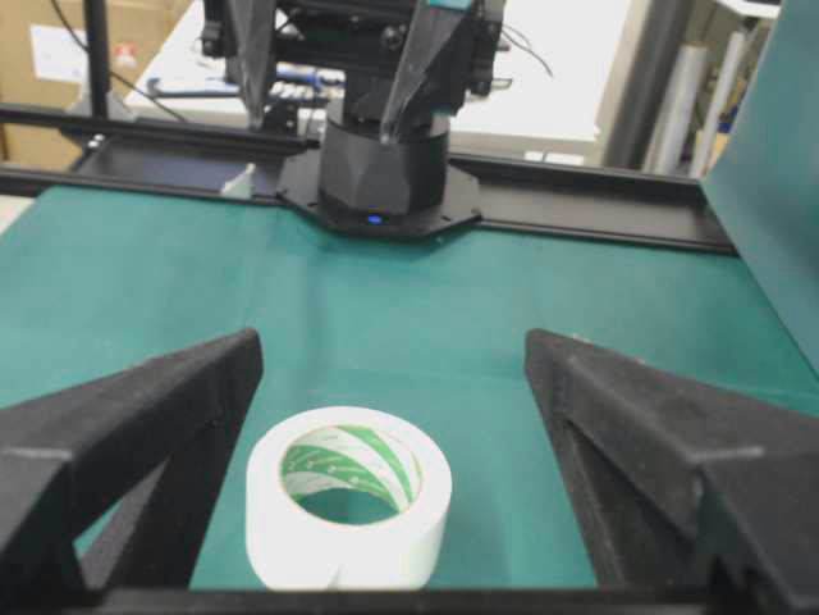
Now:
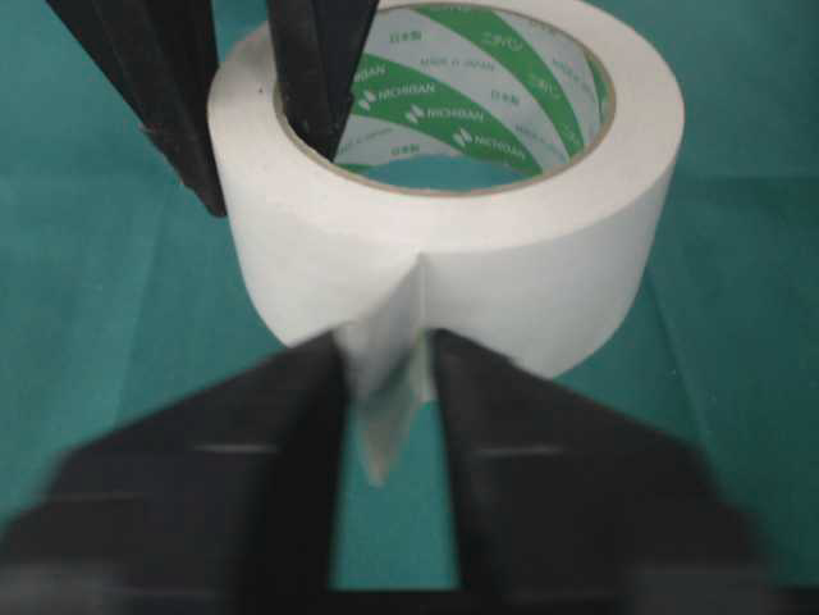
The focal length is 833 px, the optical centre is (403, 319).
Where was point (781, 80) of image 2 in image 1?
[693, 335]
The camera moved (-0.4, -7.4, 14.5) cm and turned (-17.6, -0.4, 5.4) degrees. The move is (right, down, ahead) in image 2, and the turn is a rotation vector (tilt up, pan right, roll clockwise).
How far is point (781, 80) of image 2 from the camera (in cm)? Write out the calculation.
In image 1: (693, 335)
Lens distortion: small
Corrected for the turn = (693, 335) rotated by (17.6, 0.4, -5.4) degrees = (701, 42)
Parallax in x = 701 - 781 = -80 px
Pixels from centre = 701 - 403 = 298 px
Depth = (focal length × move right - pixels from centre × move ahead) / parallax = (833 × (-0.4) - 298 × 14.5) / (-80) = (-333.2 - 4321) / (-80) = -4654.2 / (-80) = 58.2 cm
